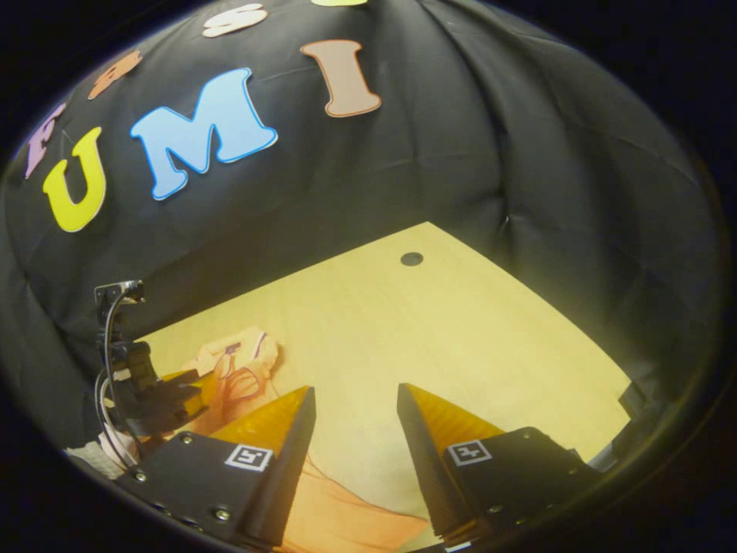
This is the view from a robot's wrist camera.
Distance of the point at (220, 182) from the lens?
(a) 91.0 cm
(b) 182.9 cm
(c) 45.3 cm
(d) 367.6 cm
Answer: (c)
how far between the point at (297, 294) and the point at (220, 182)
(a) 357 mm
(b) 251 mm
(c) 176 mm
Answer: (a)
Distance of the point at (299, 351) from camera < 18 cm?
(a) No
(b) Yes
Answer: (a)
